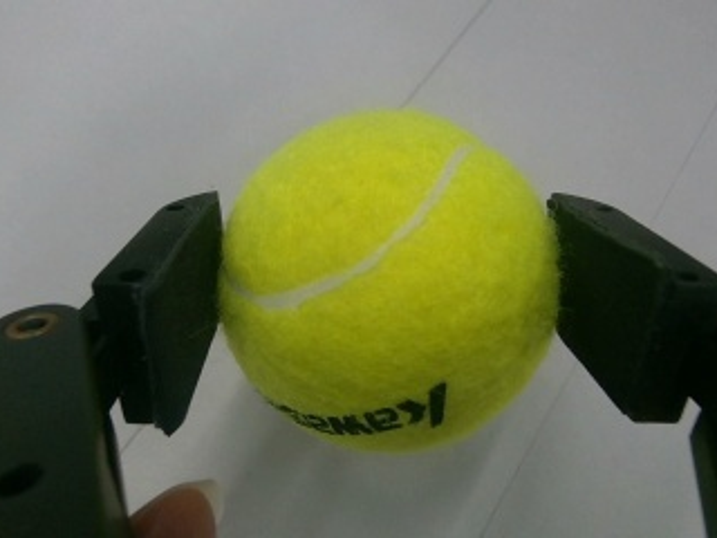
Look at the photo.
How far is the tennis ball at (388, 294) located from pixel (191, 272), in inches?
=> 1.5
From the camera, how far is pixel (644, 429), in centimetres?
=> 14.0
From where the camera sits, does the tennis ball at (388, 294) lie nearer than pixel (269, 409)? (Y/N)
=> Y
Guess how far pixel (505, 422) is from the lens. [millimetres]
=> 138
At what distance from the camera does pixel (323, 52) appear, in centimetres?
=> 17.4
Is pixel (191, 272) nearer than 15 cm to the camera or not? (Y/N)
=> Y
